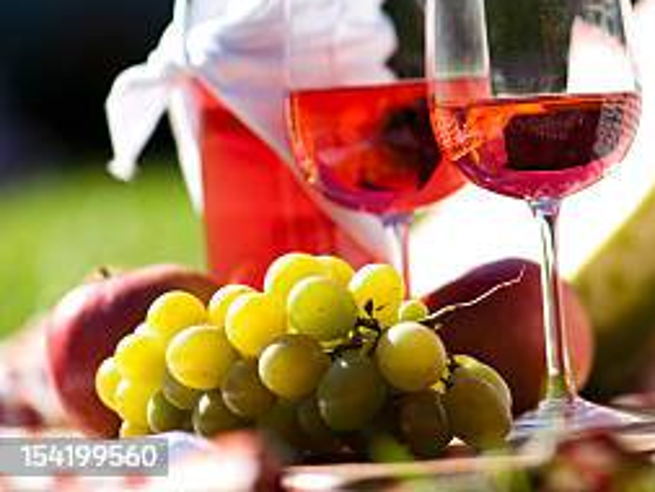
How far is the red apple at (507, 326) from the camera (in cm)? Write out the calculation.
Edges: (468, 269), (536, 405)
Actual size ≈ 5.9 cm
Size in pixels = √((536 − 468)² + (405 − 269)²) = 152 px
Focal length ≈ 5540 px
Depth = focal length × actual size ÷ size in pixels = 5540 × 5.9 ÷ 152 = 215.0 cm
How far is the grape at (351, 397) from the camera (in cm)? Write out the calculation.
Edges: (352, 353), (352, 431)
Actual size ≈ 2.9 cm
Size in pixels = 431 − 353 = 78 px
Depth = focal length × actual size ÷ size in pixels = 5540 × 2.9 ÷ 78 = 206.0 cm
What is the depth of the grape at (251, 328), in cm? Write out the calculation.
Edges: (230, 343), (279, 303)
Actual size ≈ 2.4 cm
Size in pixels = √((279 − 230)² + (343 − 303)²) = 63 px
Depth = focal length × actual size ÷ size in pixels = 5540 × 2.4 ÷ 63 = 211.0 cm
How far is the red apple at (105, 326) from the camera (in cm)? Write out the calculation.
Edges: (187, 268), (76, 427)
Actual size ≈ 7.6 cm
Size in pixels = √((187 − 76)² + (427 − 268)²) = 194 px
Depth = focal length × actual size ÷ size in pixels = 5540 × 7.6 ÷ 194 = 217.0 cm
